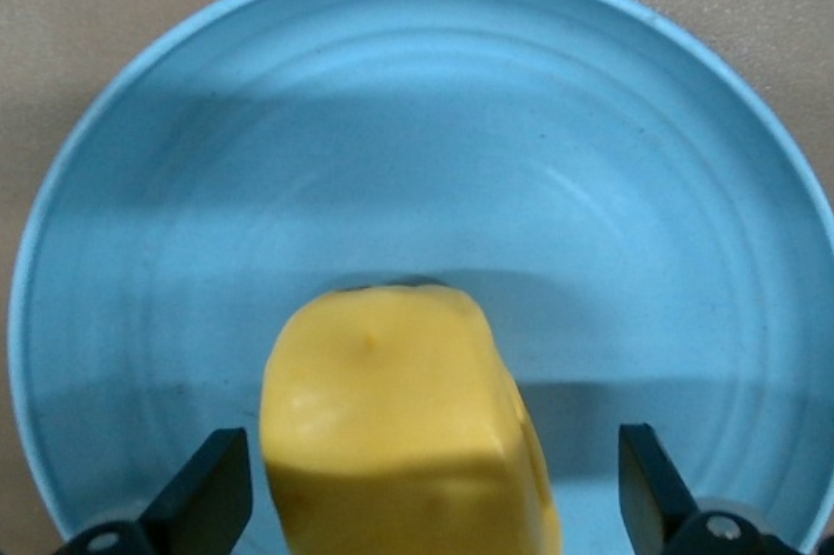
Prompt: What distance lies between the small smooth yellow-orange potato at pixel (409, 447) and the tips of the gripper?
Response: Distance is 40 millimetres.

